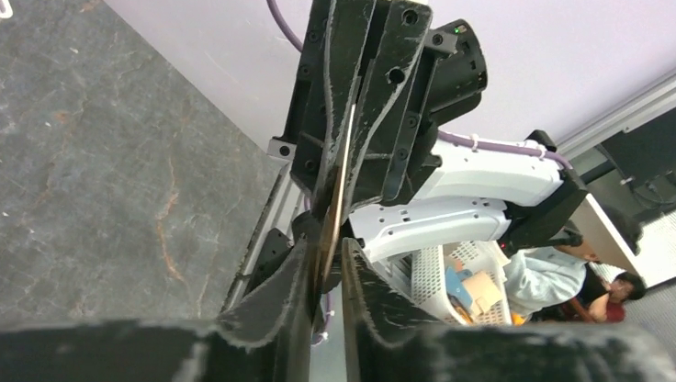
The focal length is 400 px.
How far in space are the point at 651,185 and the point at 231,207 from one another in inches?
35.03

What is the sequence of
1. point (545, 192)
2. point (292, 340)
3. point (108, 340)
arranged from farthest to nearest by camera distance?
point (545, 192), point (292, 340), point (108, 340)

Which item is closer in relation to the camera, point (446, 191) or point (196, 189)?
point (446, 191)

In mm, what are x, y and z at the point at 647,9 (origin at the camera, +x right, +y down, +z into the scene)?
(488, -286, 632)

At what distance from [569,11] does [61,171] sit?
2.431ft

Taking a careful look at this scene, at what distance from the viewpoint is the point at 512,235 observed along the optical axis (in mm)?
486

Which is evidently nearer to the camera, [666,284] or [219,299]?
[219,299]

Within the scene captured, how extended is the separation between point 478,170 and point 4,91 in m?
0.48

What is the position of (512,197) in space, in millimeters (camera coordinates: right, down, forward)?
(193, 8, 443)

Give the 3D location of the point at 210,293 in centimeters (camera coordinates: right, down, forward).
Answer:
(-14.7, 11.8, 45.3)

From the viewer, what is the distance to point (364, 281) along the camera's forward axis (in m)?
0.10

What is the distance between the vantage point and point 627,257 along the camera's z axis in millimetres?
882

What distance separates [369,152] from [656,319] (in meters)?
3.54

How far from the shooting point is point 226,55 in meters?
0.67

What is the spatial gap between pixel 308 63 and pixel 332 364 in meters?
0.45

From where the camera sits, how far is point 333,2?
19.3 centimetres

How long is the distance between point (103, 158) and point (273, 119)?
33.3 cm

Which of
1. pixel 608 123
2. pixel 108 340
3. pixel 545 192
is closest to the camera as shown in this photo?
pixel 108 340

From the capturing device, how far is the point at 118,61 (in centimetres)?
55.4

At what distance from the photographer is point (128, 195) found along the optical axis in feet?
1.44

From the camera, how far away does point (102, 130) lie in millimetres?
463

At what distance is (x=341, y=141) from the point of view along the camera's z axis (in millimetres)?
158

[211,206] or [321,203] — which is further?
[211,206]
